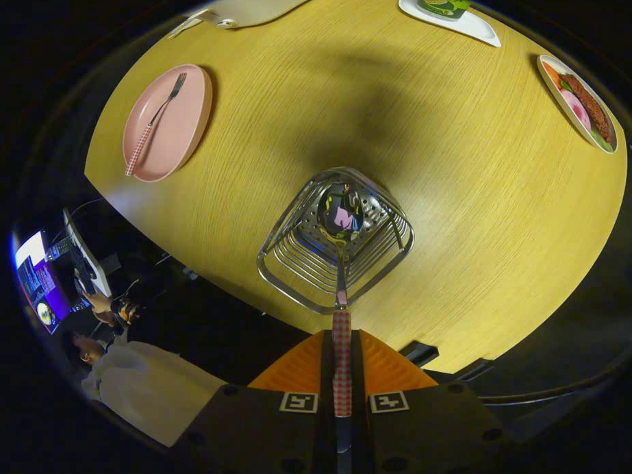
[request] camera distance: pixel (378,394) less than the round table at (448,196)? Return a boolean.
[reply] True
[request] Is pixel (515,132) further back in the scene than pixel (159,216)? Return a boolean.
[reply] False
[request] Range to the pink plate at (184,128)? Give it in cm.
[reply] 22.3 cm
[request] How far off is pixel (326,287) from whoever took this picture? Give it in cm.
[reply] 26.6 cm
